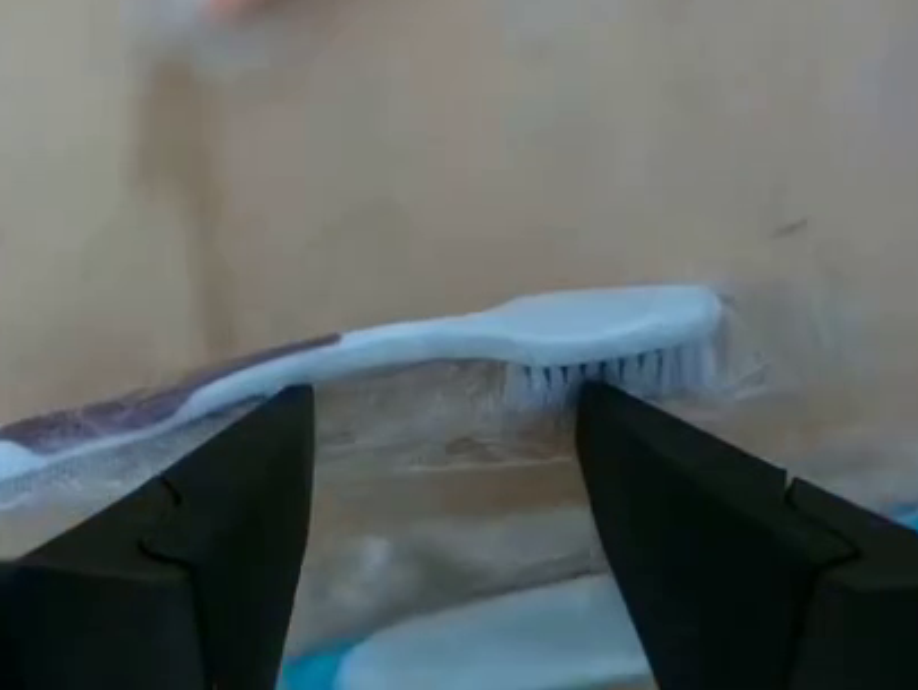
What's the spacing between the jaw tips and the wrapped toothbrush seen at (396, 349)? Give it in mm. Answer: 14
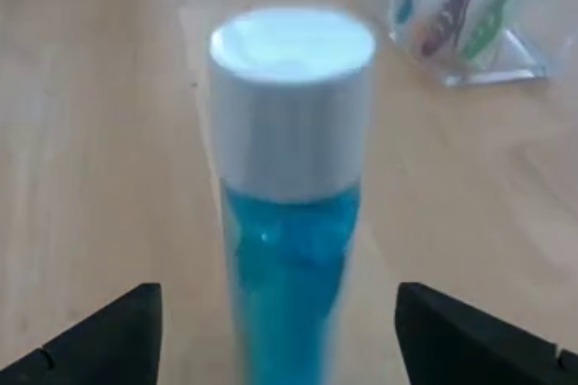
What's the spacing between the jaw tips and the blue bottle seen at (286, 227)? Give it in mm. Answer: 36
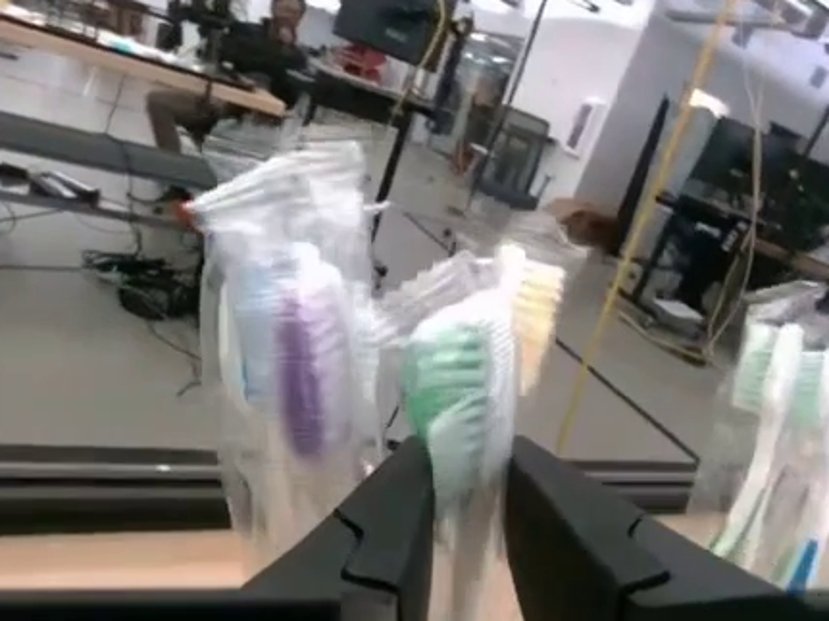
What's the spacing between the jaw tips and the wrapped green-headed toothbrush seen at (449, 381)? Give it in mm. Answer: 18
